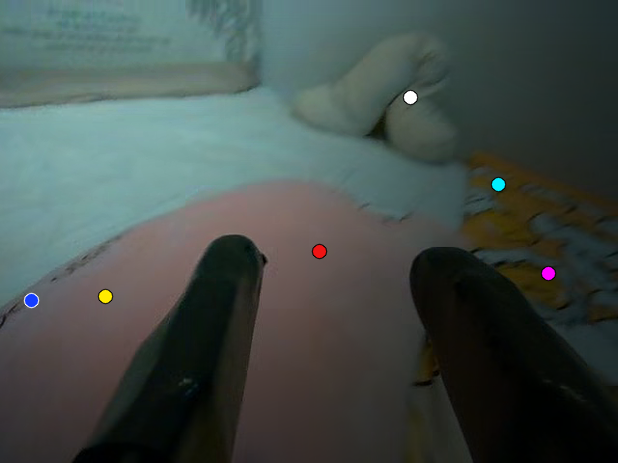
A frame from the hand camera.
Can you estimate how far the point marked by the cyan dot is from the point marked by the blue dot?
The distance is about 0.984 m.
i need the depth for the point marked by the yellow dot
Around 0.205 m.
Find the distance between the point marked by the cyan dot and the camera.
0.956 m from the camera.
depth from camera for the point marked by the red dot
It's roughly 0.274 m from the lens.
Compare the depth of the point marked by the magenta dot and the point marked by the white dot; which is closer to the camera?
The point marked by the magenta dot is nearer.
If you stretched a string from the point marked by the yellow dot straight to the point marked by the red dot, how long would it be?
roughly 0.135 m
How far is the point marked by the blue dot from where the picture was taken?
Its depth is about 0.198 m.
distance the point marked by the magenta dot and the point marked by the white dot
0.586 m or so.
